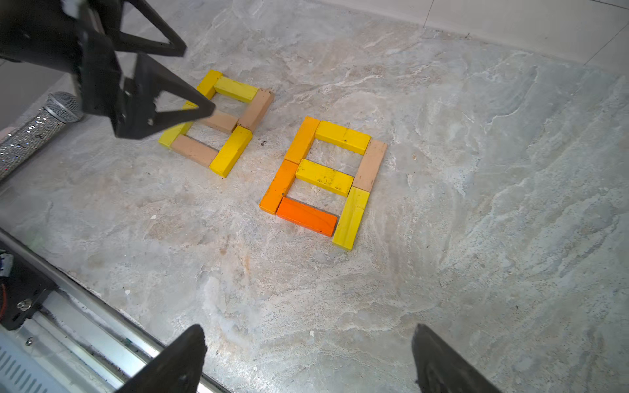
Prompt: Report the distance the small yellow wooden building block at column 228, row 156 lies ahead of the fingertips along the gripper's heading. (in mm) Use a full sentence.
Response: The forward offset of the small yellow wooden building block at column 228, row 156 from the gripper's fingertips along the approach axis is 309 millimetres.

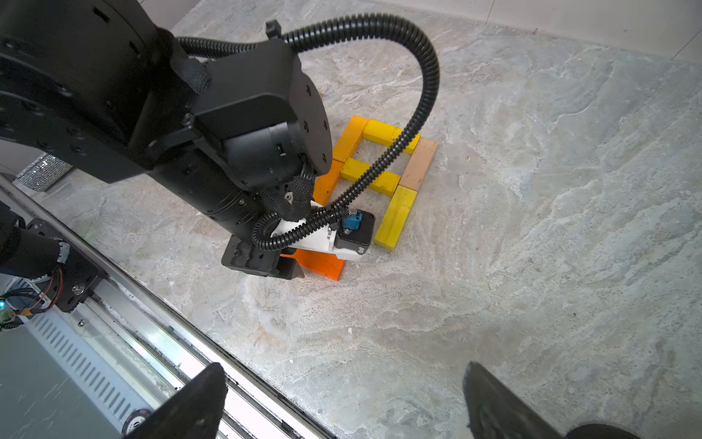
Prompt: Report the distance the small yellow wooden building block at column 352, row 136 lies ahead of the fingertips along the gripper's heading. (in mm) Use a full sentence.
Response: The forward offset of the small yellow wooden building block at column 352, row 136 from the gripper's fingertips along the approach axis is 369 millimetres.

